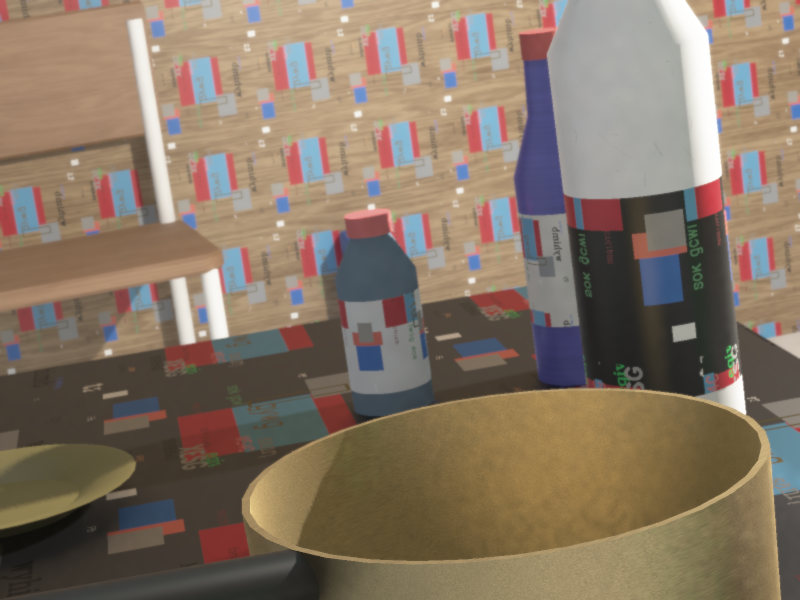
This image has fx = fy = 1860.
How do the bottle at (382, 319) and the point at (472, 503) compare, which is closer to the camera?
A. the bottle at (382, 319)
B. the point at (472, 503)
B
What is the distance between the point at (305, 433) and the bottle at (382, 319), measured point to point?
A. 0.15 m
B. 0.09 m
B
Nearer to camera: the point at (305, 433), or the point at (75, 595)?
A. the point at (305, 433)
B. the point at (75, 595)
B
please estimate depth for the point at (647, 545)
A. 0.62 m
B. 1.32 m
A
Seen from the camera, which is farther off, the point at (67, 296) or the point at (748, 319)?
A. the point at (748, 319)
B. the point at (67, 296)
A
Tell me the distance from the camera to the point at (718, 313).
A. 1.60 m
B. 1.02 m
B
